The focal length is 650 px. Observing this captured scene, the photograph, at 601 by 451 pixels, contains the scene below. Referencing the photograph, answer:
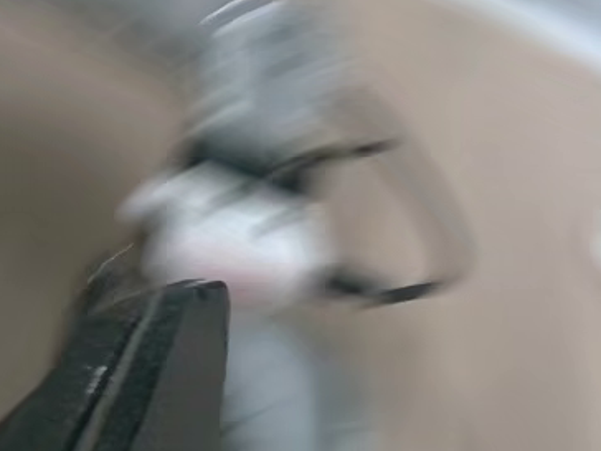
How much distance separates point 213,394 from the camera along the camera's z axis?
0.299 ft

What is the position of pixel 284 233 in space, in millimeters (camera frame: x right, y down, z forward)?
(-5, 3, 239)

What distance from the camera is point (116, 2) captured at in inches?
10.73

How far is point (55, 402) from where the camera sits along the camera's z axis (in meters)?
0.065

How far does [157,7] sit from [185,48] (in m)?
0.019

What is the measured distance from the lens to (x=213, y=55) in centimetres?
27.2

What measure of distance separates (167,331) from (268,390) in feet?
0.860

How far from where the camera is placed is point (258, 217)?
243 mm

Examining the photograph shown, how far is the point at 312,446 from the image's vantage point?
0.316 m

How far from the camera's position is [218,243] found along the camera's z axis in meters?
0.230

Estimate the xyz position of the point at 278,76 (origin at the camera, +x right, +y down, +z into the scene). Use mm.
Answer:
(-9, -62, 273)

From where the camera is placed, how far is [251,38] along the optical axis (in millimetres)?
270

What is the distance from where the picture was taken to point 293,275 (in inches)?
9.01

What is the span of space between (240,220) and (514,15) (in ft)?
2.302

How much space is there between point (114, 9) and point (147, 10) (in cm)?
1.3

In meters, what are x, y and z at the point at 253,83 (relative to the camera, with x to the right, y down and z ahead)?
(-0.019, -0.058, 0.269)
